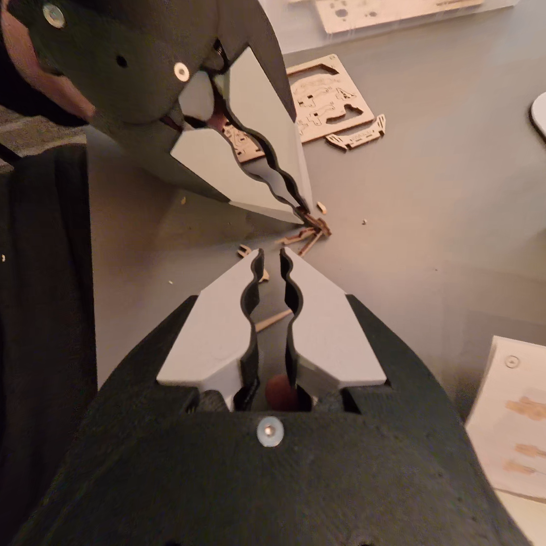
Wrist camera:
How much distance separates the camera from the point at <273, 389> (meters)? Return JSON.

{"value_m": 0.152}

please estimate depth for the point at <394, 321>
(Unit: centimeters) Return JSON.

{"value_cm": 16.1}

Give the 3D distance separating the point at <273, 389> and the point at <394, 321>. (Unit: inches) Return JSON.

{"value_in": 3.8}

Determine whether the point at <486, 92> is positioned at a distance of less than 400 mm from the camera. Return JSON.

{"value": true}

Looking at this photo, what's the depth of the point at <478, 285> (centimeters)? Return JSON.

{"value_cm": 16.5}

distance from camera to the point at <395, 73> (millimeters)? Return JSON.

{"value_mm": 225}

